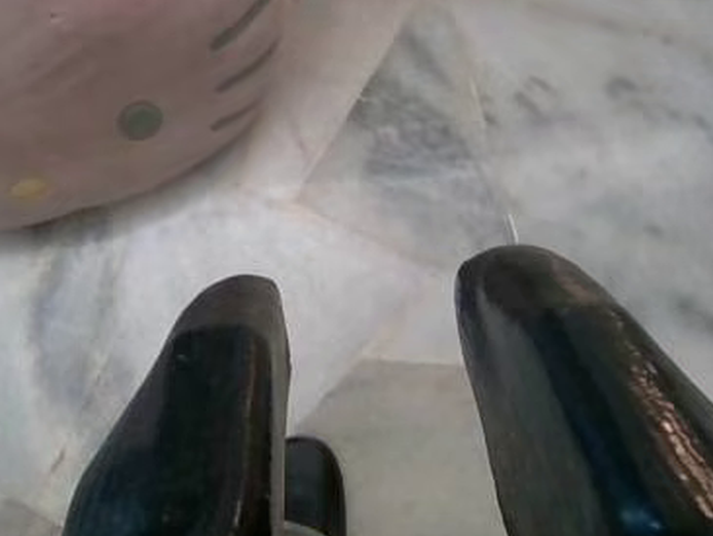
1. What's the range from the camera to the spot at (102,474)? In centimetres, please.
6.2 cm
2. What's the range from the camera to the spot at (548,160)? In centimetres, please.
67.5 cm
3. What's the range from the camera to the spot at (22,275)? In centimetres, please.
65.5 cm
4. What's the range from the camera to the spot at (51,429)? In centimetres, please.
64.0 cm
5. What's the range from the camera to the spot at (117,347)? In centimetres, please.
65.0 cm
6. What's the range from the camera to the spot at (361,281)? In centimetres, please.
66.1 cm
